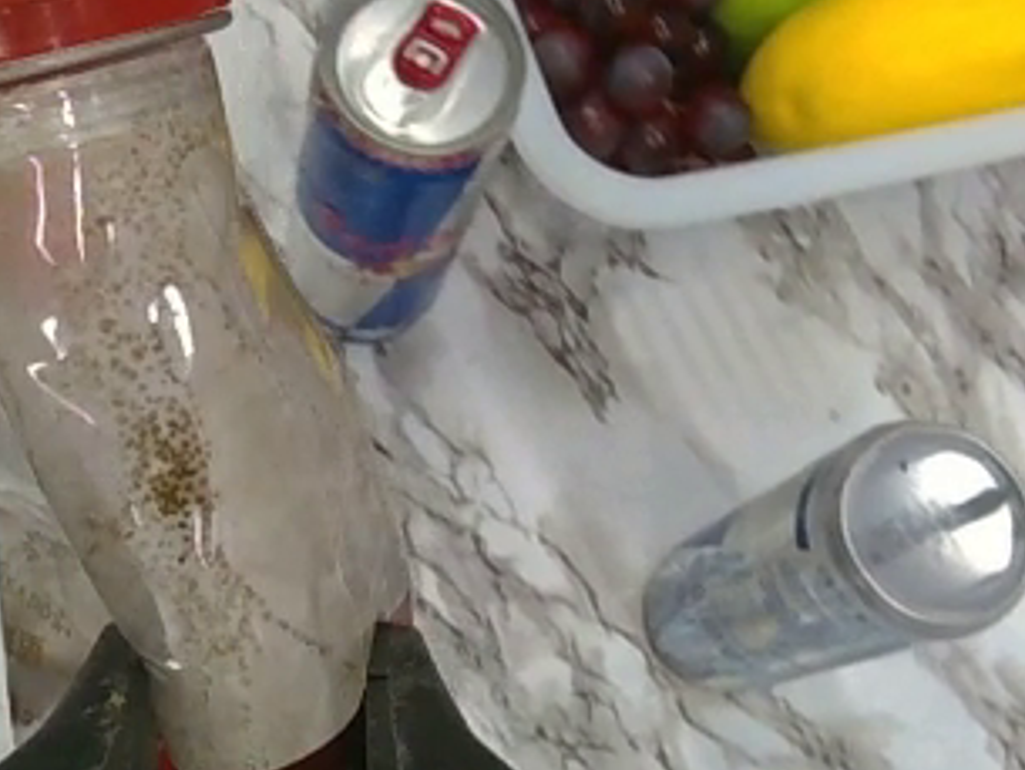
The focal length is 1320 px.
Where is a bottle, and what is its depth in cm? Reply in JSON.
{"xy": [8, 5], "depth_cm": 11.0}
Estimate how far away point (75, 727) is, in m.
0.111
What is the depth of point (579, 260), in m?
0.458
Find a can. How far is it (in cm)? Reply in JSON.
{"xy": [898, 543], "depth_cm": 29.4}
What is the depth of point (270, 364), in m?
0.128
